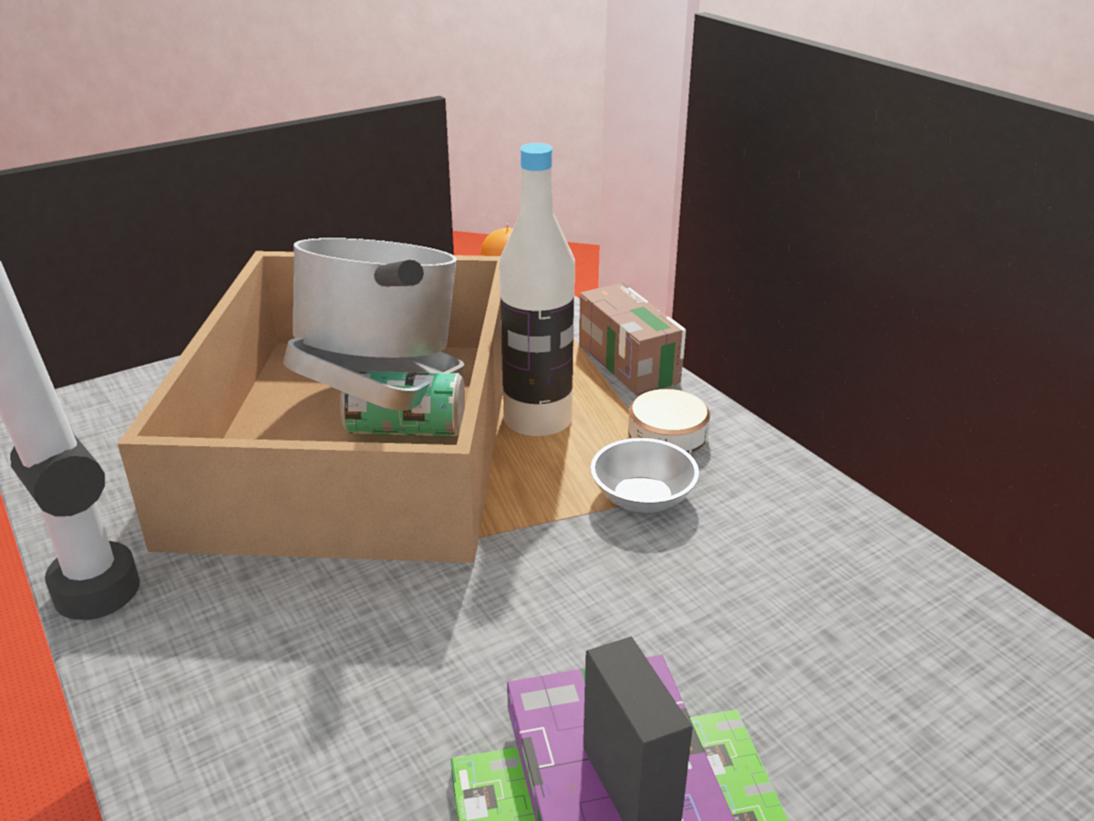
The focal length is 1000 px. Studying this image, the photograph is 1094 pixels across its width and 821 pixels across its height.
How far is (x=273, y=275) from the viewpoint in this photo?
1189mm

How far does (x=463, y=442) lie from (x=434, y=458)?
0.028m

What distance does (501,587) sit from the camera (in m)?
0.878

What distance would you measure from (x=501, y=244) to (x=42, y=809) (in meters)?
1.263

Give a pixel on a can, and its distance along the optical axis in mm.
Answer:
(670, 419), 1037 mm

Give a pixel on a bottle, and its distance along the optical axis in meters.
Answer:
(537, 307), 0.991 meters

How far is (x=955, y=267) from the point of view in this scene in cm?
118.1

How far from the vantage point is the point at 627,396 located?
1.142 m

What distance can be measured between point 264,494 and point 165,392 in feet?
0.477

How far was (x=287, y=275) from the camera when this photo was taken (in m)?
1.188

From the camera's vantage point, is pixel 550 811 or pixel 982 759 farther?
pixel 982 759

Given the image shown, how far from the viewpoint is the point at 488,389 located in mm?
979

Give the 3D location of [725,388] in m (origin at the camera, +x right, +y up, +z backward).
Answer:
(0.288, 0.036, -1.621)

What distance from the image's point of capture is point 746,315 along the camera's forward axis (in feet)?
5.001

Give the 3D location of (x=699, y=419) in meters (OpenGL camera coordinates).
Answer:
(0.158, -0.009, -1.037)

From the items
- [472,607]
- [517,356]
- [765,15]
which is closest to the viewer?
[472,607]

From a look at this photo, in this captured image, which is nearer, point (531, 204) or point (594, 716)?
point (594, 716)

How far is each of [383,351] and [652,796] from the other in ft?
1.832

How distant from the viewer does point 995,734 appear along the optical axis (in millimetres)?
744
